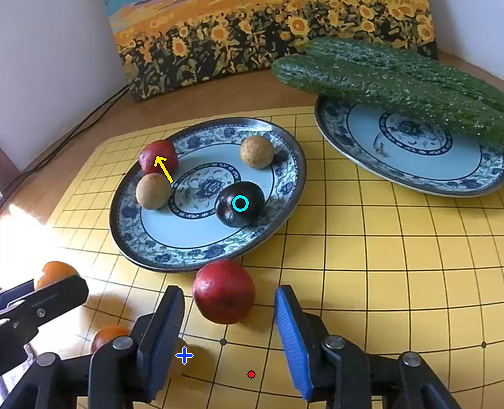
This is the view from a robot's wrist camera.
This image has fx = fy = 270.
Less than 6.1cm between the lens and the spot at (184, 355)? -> no
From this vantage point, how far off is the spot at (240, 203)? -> 14cm
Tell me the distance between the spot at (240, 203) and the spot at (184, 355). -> 8cm
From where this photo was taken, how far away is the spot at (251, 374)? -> 11cm
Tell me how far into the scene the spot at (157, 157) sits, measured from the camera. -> 19cm
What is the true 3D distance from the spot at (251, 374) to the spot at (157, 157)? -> 16cm
